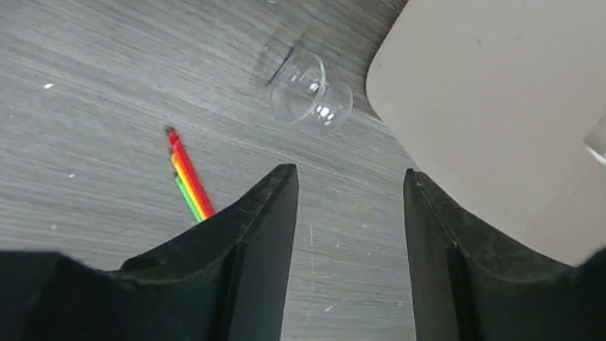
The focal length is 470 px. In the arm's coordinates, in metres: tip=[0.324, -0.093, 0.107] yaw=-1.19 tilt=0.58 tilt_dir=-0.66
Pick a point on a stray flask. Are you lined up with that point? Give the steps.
Stray flask: at (311, 91)
Where the gripper would land: (252, 57)
Gap right in the picture ~ 0.028 m
Gap up in the picture ~ -0.026 m
Picture right, in the arm's axes = (cos(yaw), sin(yaw)) = (cos(-1.19), sin(-1.19)) = (0.372, -0.928)
Picture up, in the arm's axes = (-sin(yaw), cos(yaw)) = (0.928, 0.372)
Move = gap right * picture right + gap up * picture up = 0.028 * (0.372, -0.928) + (-0.026) * (0.928, 0.372) = (-0.014, -0.036) m
Goal = tip + move = (0.324, -0.093) + (-0.014, -0.036) = (0.310, -0.129) m
Distance to move = sqrt((-0.014)**2 + (-0.036)**2) = 0.039 m
Lined up (within 0.02 m)? 0.039 >= 0.02, so no
